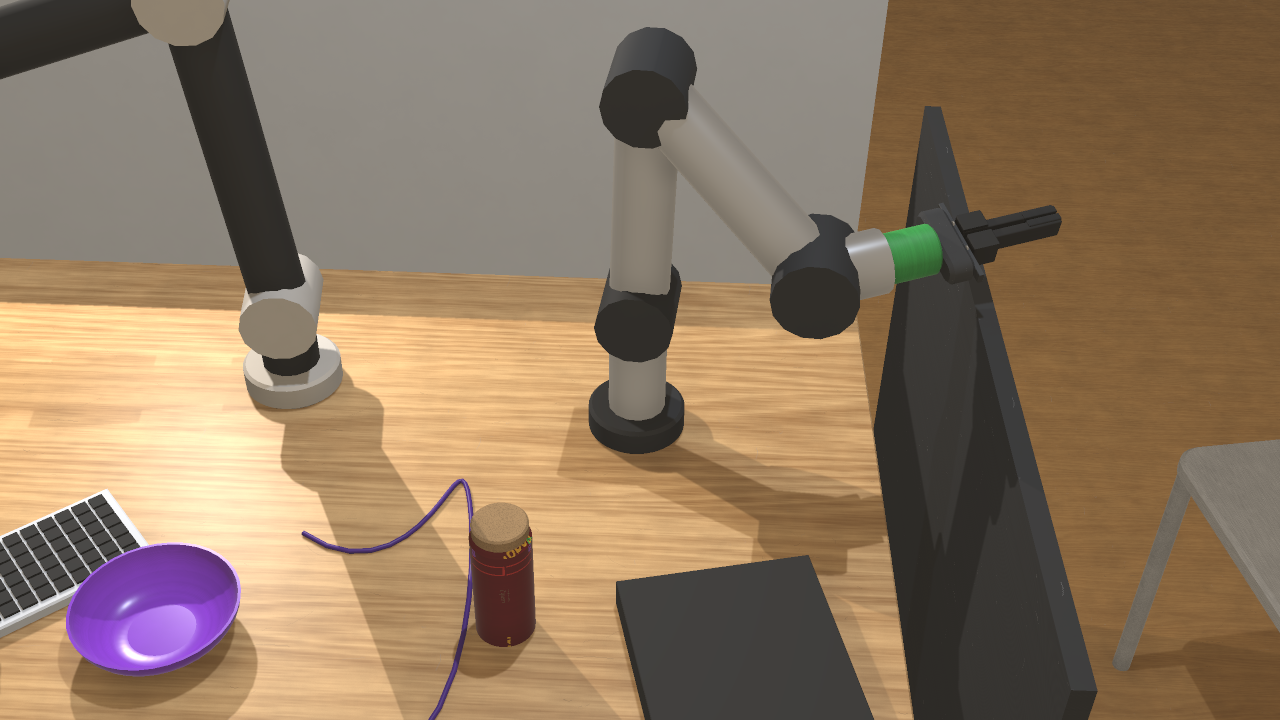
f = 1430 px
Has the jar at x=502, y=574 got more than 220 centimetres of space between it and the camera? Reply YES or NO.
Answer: NO.
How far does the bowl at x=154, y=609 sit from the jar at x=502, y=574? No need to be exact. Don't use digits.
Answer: Thirty-nine centimetres.
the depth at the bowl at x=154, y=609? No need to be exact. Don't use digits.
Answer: One hundred forty-seven centimetres.
